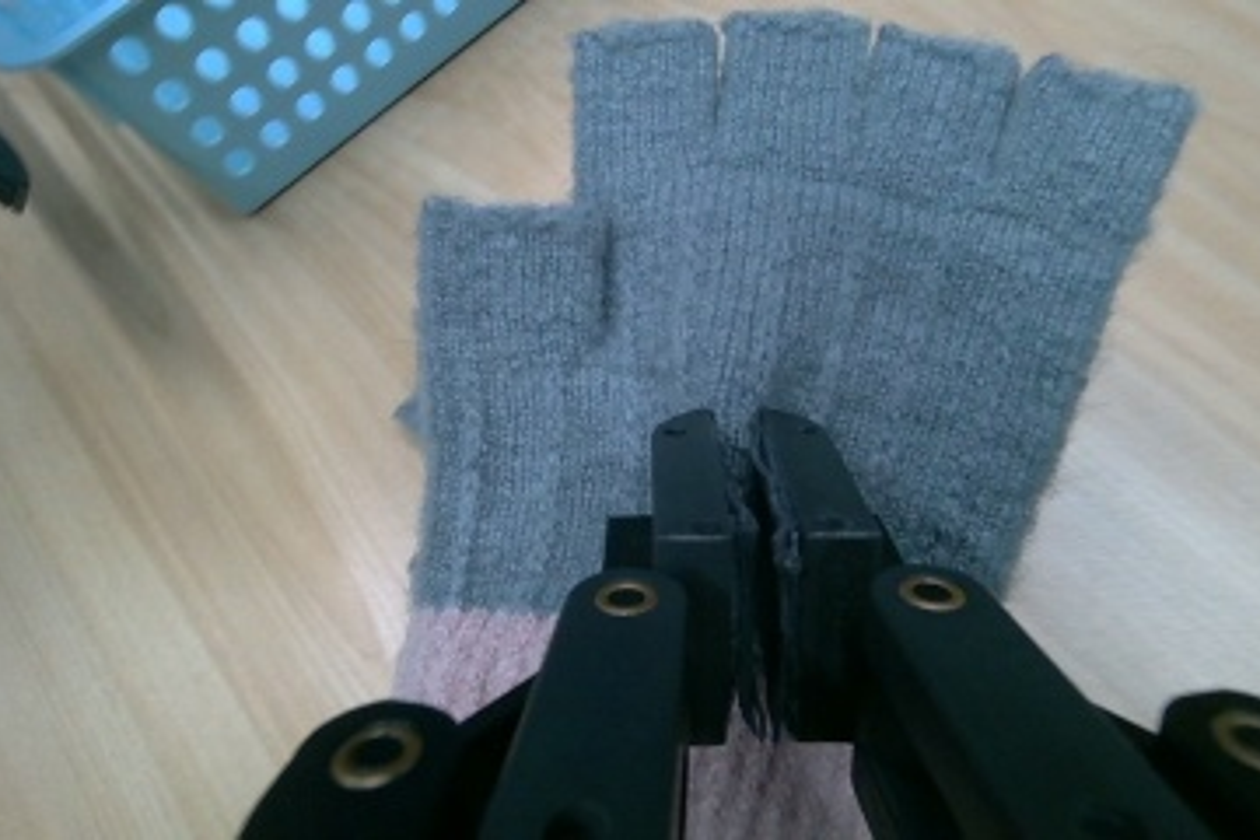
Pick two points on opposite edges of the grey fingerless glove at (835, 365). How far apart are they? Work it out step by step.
Real size ≈ 11.0 cm
Edge pixels: (423, 354), (1088, 372)
Size in the image = √((1088 − 423)² + (372 − 354)²) = 665 px
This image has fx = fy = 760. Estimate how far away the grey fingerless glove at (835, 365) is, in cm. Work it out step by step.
Distance = focal length × real size ÷ size in the image = 760 × 11.0 ÷ 665 = 12.6 cm
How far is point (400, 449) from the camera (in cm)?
23.4
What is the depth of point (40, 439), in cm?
25.2
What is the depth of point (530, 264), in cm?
13.1
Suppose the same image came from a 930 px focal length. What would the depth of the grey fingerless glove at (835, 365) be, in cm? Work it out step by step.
Distance = focal length × real size ÷ size in the image = 930 × 11.0 ÷ 665 = 15.4 cm
